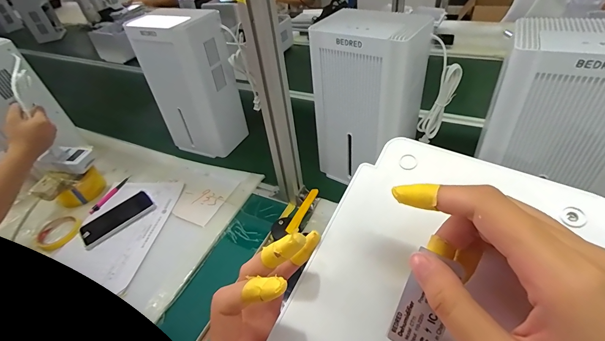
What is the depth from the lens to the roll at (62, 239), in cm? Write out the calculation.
Edges: (39, 247), (75, 217)
True size across the line of sight ≈ 11.0 cm
Size in pixels = sqrt((75 - 39)^2 + (247 - 217)^2) = 47 px
Focal length ≈ 310 px
Distance = focal length * true size / size in pixels = 310 * 11.0 / 47 = 72.6 cm
